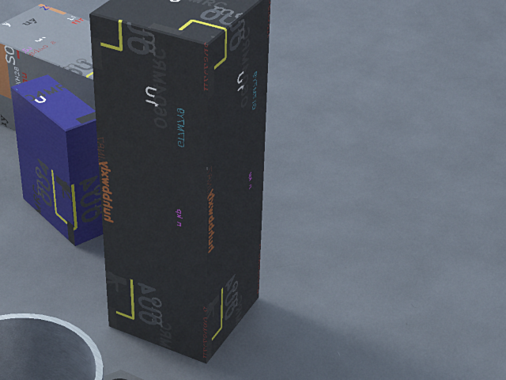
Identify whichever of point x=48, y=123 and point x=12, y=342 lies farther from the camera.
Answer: point x=48, y=123
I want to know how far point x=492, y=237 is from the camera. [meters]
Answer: 0.725
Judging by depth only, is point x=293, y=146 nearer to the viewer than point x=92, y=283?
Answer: No.
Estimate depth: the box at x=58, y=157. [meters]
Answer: 0.675
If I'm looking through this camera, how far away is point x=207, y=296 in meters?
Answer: 0.592
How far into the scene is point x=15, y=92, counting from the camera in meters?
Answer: 0.693
